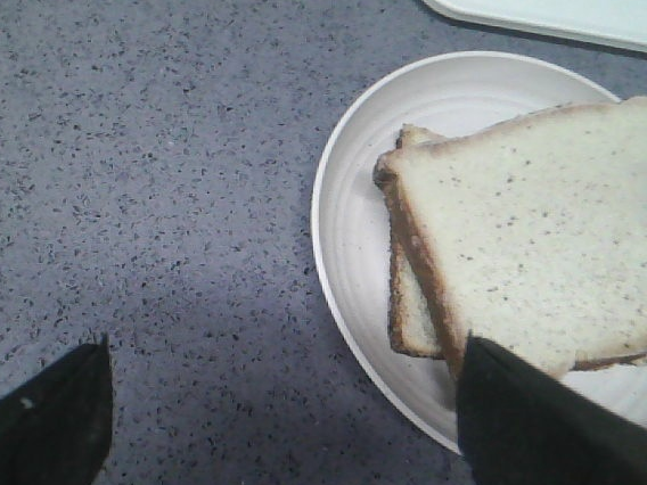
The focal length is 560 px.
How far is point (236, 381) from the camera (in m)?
0.233
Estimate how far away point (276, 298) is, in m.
0.248
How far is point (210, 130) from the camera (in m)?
0.271
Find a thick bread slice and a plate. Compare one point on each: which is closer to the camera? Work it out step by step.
Thick bread slice: pixel (518, 215), depth ≈ 22.7 cm
Plate: pixel (460, 92), depth ≈ 28.9 cm
Comparison: 22.7 < 28.9
Closer: thick bread slice
